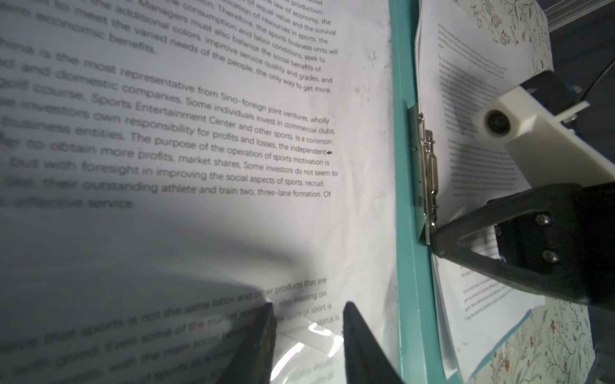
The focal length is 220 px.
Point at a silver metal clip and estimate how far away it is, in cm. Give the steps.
Position in the image: (421, 136)
Edges: (421, 113), (429, 243)
Size in pixels = sqrt((429 - 421)^2 + (243 - 113)^2) = 130 px
Physical size ≈ 8.9 cm
Distance from the camera = focal length * physical size / size in pixels = 220 * 8.9 / 130 = 15.1 cm
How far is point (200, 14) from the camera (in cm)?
9.3
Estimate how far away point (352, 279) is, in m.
0.120
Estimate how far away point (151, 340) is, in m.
0.075
